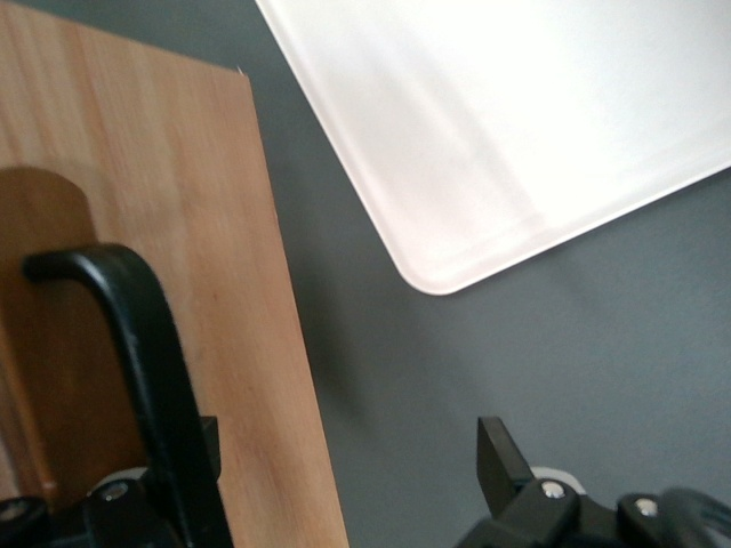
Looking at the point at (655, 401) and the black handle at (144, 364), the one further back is the point at (655, 401).
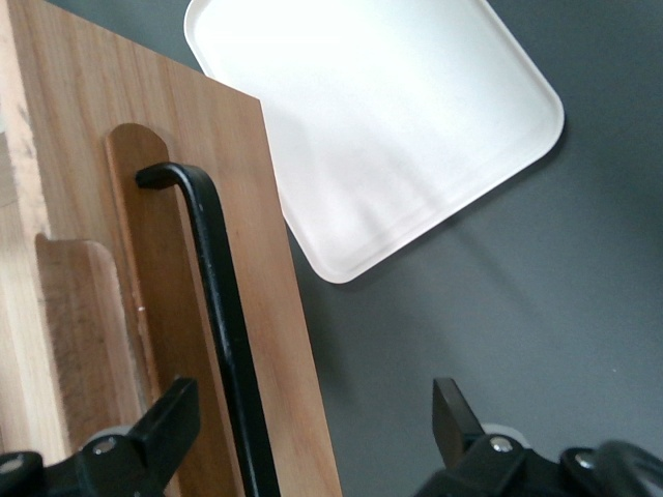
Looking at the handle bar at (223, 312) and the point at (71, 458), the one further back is the handle bar at (223, 312).
